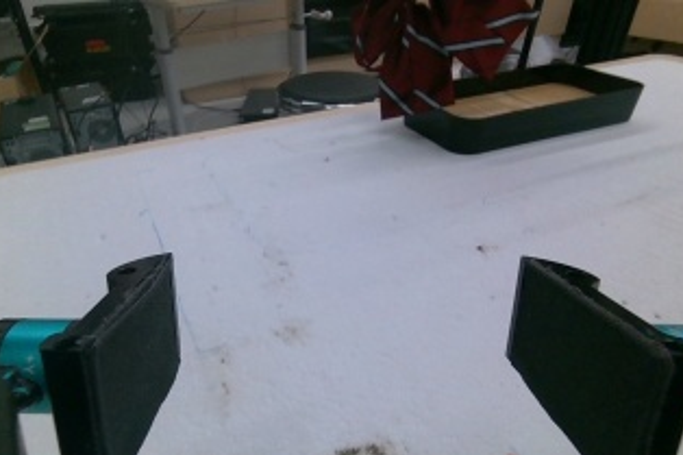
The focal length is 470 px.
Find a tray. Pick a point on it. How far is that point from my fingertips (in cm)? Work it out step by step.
Where the fingertips would meet: pixel (338, 292), depth ≈ 11.4 cm
Tray: pixel (503, 120), depth ≈ 37.4 cm
Ahead = object depth - fingertip depth = 37.4 - 11.4 = 26.0 cm
Right of the fingertips ≈ 15.3 cm
Down from the fingertips ≈ -11.9 cm
Straight-line distance = √(ahead² + right² + down²) = √(26.0² + 15.3² + (-11.9)²) = 32.4 cm
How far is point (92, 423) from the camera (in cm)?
6.8
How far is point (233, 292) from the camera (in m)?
0.252
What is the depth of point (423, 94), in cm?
38.4
